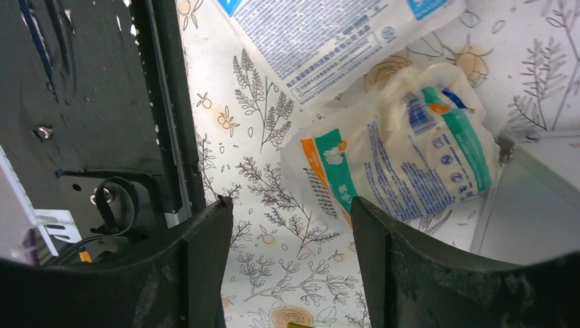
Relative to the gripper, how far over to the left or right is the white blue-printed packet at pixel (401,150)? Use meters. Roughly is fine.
Right by 0.06 m
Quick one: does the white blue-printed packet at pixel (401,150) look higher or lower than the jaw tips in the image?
Higher
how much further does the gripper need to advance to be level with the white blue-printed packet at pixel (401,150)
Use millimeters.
26 mm
